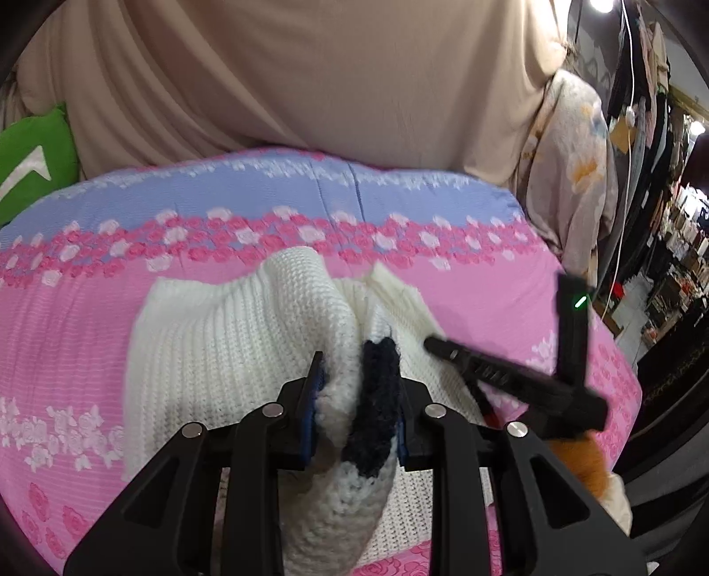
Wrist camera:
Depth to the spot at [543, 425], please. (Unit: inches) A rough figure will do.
5
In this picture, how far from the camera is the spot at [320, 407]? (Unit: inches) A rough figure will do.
3
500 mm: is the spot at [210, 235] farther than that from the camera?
no
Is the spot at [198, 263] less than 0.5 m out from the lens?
yes
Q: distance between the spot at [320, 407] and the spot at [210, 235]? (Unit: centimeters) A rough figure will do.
33
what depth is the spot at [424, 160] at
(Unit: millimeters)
643
